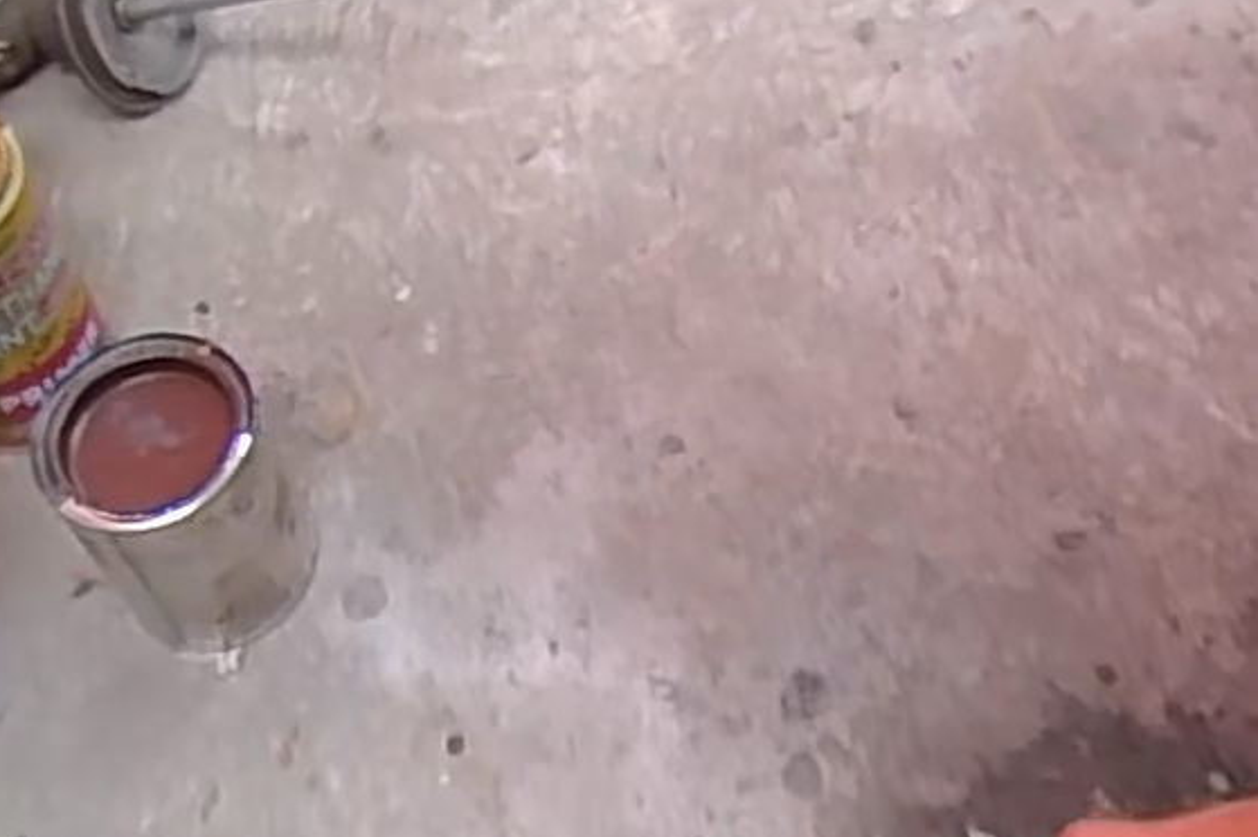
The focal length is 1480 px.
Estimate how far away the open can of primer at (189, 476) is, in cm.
52.4
